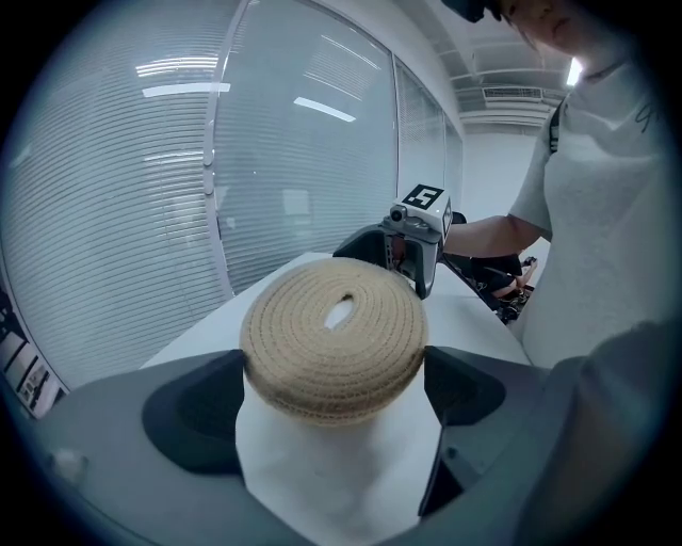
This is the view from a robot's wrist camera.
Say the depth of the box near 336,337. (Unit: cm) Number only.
10.0
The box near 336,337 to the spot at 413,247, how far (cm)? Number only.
19.1
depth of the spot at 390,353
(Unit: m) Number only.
0.098
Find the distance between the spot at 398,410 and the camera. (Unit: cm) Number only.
14.0
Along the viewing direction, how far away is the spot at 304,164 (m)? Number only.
0.588
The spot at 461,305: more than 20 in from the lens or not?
No.
